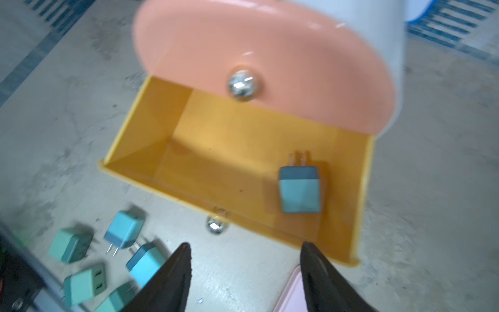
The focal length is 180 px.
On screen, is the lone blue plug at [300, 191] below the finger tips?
No.

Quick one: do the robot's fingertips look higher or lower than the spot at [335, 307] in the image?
The robot's fingertips are higher in the image.

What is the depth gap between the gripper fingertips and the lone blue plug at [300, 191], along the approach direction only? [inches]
Around 3.4 inches forward.

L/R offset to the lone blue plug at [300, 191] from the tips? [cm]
From here, 5.5 centimeters right.

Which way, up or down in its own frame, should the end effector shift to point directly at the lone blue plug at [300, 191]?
It's down.

